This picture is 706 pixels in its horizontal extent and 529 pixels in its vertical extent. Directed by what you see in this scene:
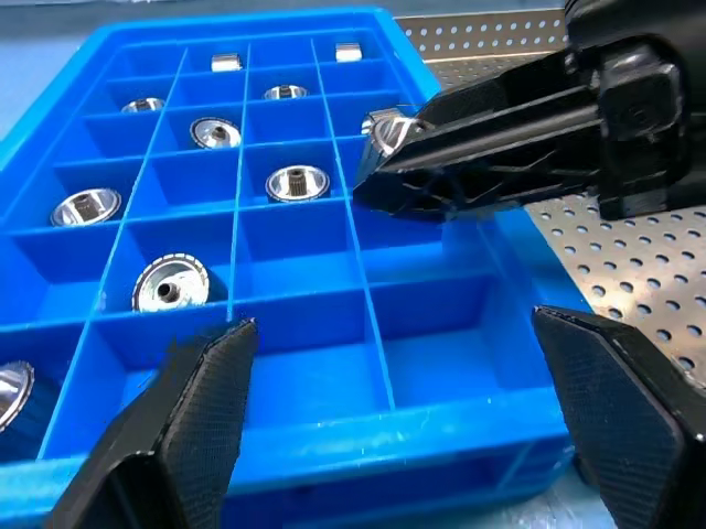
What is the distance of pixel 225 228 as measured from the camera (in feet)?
0.667

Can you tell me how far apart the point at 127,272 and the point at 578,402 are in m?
0.177

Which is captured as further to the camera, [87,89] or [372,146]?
[87,89]

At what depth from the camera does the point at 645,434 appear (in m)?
0.065

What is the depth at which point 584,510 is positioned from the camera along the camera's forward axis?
0.147 m

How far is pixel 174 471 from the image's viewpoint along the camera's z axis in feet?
0.205

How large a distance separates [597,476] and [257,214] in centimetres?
16.6

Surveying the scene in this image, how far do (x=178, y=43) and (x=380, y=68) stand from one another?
151mm

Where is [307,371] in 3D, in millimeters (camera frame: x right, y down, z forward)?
(-19, 43, 180)

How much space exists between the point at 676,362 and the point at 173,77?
333 mm

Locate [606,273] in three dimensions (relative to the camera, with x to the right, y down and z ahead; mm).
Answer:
(135, 4, 232)

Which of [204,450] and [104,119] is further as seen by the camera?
[104,119]

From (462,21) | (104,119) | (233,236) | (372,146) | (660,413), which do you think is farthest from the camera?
(462,21)

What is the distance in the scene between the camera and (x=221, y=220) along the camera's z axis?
201 mm

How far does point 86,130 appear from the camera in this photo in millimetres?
258

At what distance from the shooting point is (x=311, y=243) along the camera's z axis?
21.8cm

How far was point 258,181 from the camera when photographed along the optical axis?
0.244 metres

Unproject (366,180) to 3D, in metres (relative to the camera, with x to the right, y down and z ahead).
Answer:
(0.004, -0.028, 0.139)

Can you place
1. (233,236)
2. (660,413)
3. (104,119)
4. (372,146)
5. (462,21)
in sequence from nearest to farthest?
1. (660,413)
2. (372,146)
3. (233,236)
4. (104,119)
5. (462,21)

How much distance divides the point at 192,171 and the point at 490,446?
0.671ft

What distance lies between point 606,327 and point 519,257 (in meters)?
0.070

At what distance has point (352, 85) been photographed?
31.1cm
